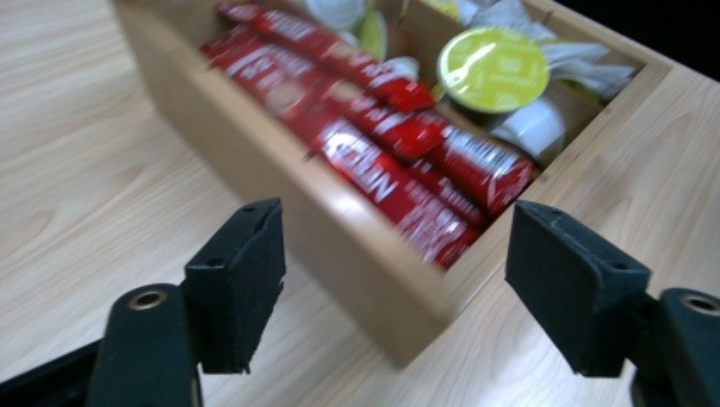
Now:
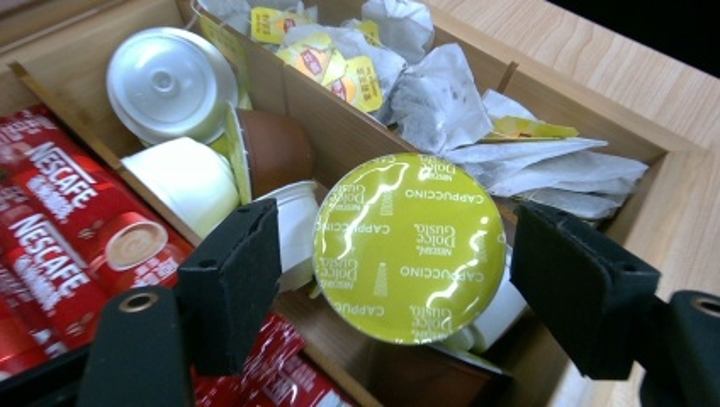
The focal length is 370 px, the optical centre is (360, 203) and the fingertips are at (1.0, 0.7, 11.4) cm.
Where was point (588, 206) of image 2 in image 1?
[594, 82]
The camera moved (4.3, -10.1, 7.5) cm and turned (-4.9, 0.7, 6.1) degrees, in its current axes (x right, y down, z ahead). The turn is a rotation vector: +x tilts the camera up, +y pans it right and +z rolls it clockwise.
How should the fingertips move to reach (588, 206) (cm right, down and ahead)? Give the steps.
In image 1: (594, 82)
Lens distortion: small
With the camera's turn undone = (594, 82) rotated by (4.9, -0.7, -6.1) degrees = (580, 22)
Disparity in y = 22 - 206 = -184 px
Pixels from centre = 22 - 203 = -181 px
Depth = (focal length * move down - pixels from centre * move ahead) / disparity = (370 * (-10.1) - (-181) * 7.5) / (-184) = (-3737 - (-1357.5)) / (-184) = -2379.5 / (-184) = 12.9 cm
Right of the camera = (x - centre x) * depth / focal length = (588 - 360) * 12.9 / 370 = 7.9 cm
Down from the camera = (y - centre y) * depth / focal length = (206 - 203) * 12.9 / 370 = 0.1 cm
Offset = (right, down, depth) - fingertips = (7.9, 0.1, 12.9) - (1.0, 0.7, 11.4) = (6.9, -0.6, 1.5) cm
Between the fingers? no
